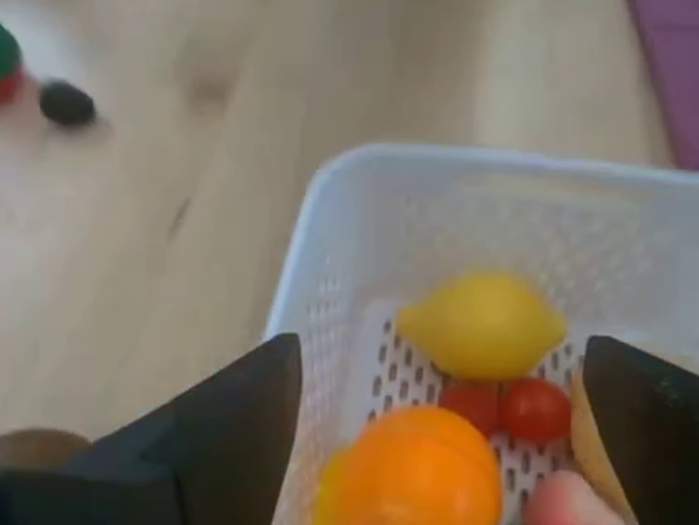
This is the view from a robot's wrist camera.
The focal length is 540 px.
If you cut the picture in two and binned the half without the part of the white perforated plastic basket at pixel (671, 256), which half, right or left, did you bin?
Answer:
Left
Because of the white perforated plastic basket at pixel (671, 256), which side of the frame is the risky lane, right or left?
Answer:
Right
